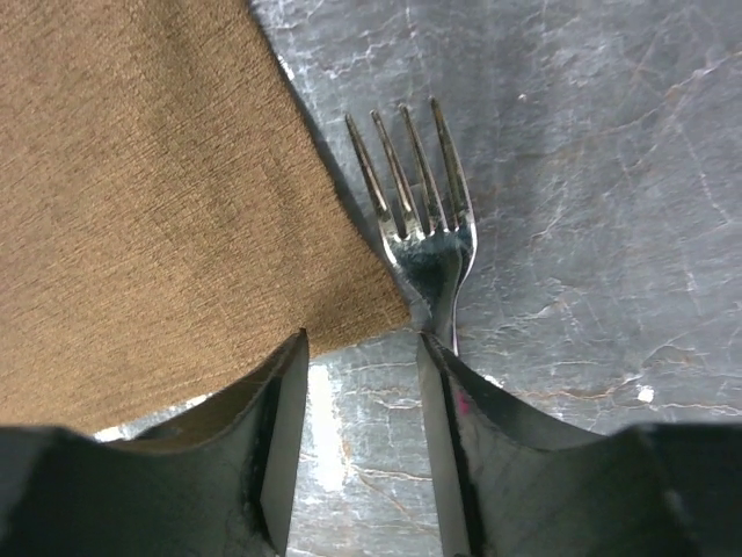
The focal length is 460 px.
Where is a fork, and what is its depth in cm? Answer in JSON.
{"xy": [431, 258], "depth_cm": 13.5}
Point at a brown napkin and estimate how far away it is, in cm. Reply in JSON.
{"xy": [176, 229], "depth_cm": 14.6}
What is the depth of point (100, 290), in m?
0.17
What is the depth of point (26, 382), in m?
0.20
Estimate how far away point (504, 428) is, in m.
0.07
